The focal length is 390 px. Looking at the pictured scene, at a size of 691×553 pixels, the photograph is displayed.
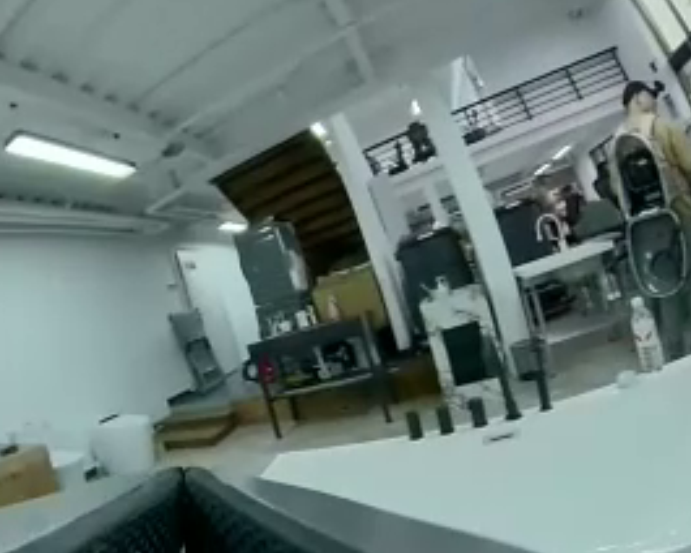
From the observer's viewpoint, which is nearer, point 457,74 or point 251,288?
point 251,288

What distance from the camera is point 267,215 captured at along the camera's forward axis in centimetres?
482.4

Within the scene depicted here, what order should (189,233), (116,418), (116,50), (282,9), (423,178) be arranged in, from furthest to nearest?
1. (423,178)
2. (189,233)
3. (116,418)
4. (282,9)
5. (116,50)

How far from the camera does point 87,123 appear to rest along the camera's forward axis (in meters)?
2.42

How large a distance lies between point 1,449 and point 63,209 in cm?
222.1

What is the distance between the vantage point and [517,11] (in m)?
3.37

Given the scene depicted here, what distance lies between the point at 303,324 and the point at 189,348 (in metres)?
1.94

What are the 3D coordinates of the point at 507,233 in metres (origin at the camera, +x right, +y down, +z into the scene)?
(1.364, -0.352, 3.449)

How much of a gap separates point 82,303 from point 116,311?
470mm

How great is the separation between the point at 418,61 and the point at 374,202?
5.481ft

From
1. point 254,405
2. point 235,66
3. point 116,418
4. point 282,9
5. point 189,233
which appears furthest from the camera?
point 189,233

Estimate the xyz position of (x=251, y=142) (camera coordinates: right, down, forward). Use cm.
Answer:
(-86.5, -133.8, 371.1)

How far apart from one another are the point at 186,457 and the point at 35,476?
1.57 meters

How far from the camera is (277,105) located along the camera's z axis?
3519 mm

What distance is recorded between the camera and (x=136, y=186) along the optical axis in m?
3.82

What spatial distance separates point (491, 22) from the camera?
11.180 ft

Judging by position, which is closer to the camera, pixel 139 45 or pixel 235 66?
pixel 139 45

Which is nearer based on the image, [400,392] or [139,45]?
[139,45]

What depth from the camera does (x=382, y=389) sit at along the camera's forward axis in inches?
124.72

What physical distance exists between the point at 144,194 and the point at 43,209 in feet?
4.75

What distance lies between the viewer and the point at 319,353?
11.132 feet

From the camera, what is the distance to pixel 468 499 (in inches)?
35.00

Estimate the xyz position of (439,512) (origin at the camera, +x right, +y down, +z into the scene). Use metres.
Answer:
(0.245, 0.530, 0.871)
